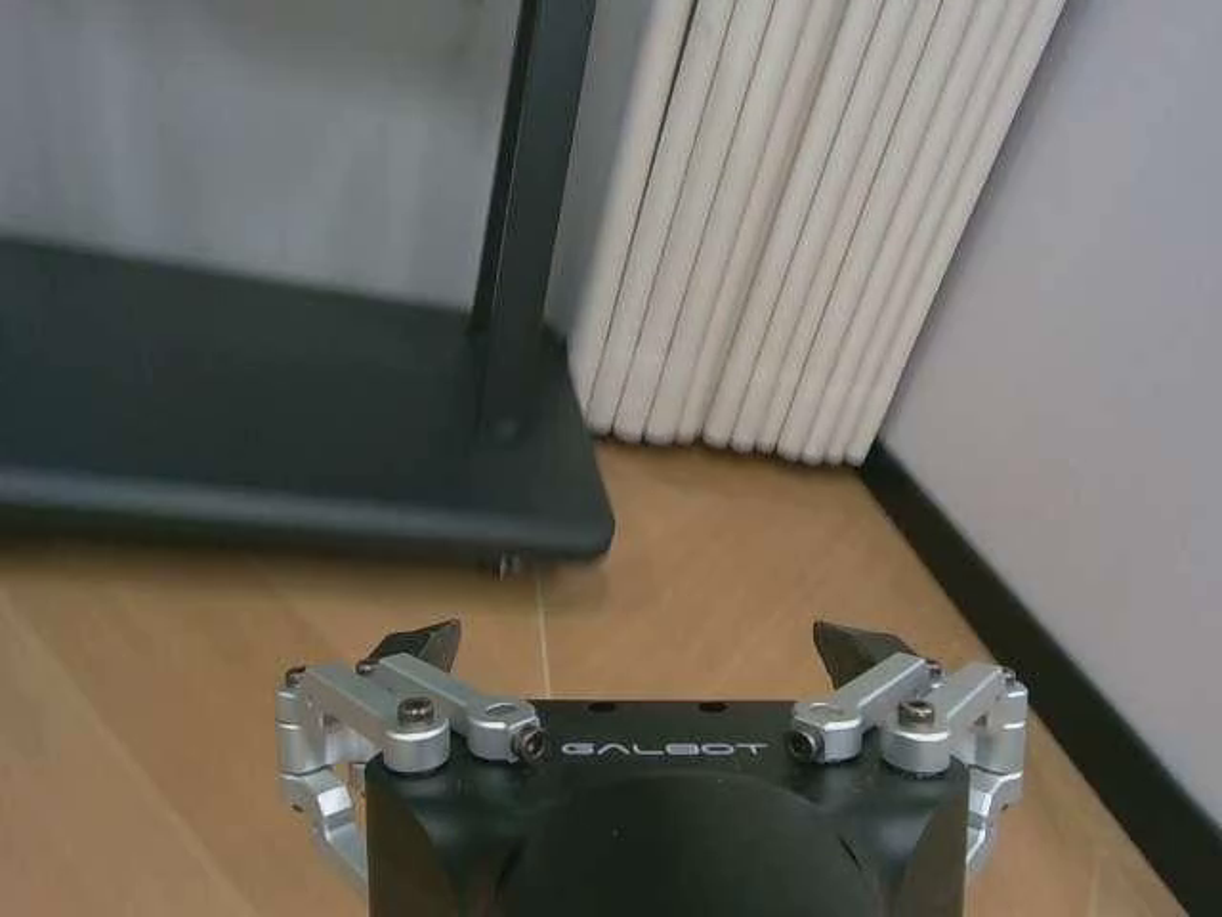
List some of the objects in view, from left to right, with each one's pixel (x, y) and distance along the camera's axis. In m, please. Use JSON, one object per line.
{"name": "black metal rack", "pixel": [138, 396], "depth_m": 0.565}
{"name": "white radiator", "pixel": [795, 184], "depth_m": 0.726}

